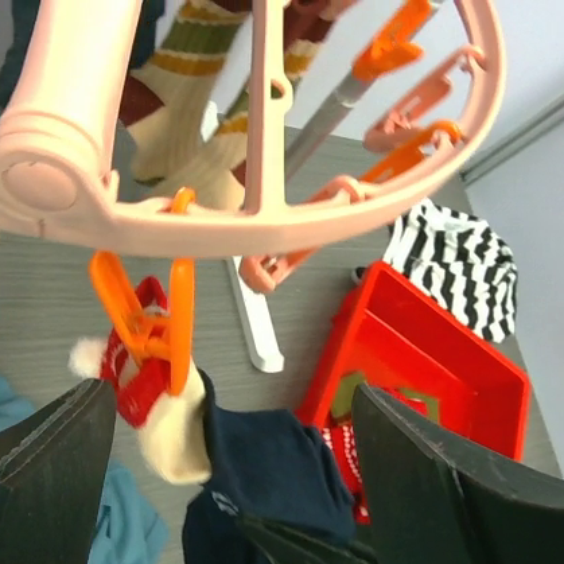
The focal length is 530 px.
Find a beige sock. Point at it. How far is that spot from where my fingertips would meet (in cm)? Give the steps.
Where the fingertips would meet: at (233, 390), depth ≈ 14.9 cm
Beige sock: at (167, 93), depth ≈ 43.5 cm
Ahead = object depth − fingertip depth = 43.5 − 14.9 = 28.6 cm
Right of the fingertips ≈ -6.1 cm
Down from the fingertips ≈ -21.1 cm
Straight-line distance = √(ahead² + right² + down²) = √(28.6² + (-6.1)² + (-21.1)²) = 36.1 cm
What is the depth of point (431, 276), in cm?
77.9
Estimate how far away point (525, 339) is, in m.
0.913
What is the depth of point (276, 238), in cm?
14.9
